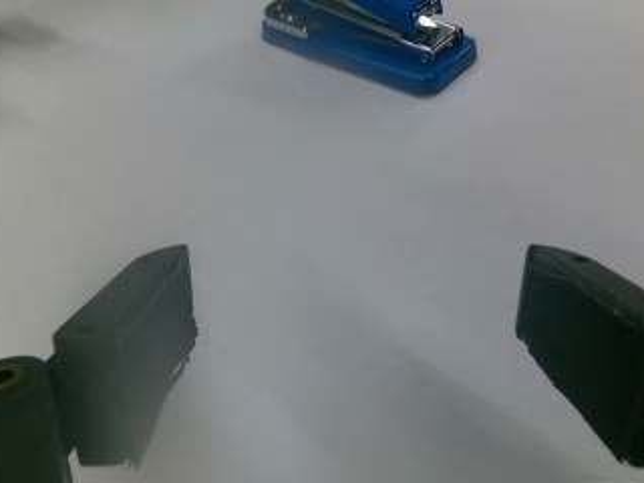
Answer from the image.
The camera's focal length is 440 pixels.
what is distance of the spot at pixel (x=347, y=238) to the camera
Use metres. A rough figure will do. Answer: 0.18 m
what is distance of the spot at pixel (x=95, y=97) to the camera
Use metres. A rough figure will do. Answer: 0.27 m
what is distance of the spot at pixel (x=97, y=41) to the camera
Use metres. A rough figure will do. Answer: 0.32 m
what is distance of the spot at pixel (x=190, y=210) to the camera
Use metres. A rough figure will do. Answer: 0.20 m
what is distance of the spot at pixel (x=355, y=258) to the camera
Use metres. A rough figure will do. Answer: 0.17 m
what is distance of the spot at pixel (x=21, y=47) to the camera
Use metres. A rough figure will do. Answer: 0.33 m
